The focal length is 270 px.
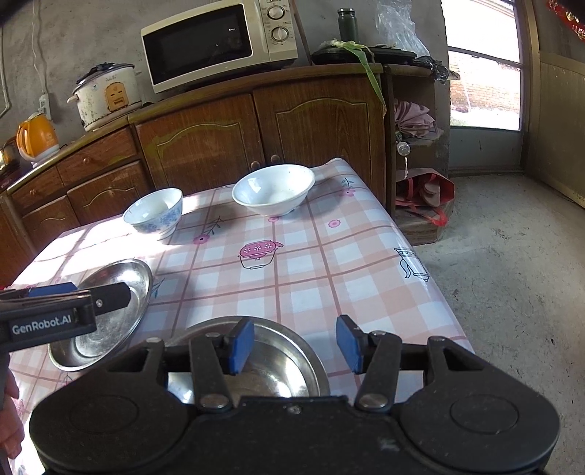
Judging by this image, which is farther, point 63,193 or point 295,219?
point 63,193

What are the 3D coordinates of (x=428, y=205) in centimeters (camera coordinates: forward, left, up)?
(103.0, -56.5, 21.5)

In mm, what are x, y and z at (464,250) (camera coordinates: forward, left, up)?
(958, -699, 27)

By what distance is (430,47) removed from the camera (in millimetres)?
910

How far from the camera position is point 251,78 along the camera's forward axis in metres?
0.615

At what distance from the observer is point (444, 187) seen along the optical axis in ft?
3.329

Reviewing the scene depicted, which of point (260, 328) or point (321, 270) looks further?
point (321, 270)

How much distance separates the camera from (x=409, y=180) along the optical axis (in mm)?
990

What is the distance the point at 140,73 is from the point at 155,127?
564mm

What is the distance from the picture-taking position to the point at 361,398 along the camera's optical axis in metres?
0.055

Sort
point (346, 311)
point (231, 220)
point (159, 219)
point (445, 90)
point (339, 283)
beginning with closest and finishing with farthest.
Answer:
point (346, 311) < point (339, 283) < point (159, 219) < point (231, 220) < point (445, 90)

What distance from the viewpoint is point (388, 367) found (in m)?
0.069

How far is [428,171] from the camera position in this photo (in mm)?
1009

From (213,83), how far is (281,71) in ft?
0.788

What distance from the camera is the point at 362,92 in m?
0.658

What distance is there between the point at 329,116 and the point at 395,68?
0.258 m

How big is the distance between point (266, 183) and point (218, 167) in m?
0.320

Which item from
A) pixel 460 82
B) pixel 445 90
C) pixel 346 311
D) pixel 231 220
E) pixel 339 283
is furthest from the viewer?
pixel 460 82

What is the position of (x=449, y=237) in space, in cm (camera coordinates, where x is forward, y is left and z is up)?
(103.7, -67.5, 8.6)

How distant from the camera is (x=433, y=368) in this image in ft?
0.213

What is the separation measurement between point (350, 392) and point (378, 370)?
18.0 centimetres

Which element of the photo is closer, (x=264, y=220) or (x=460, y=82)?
(x=264, y=220)

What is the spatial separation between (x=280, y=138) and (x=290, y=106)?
102mm
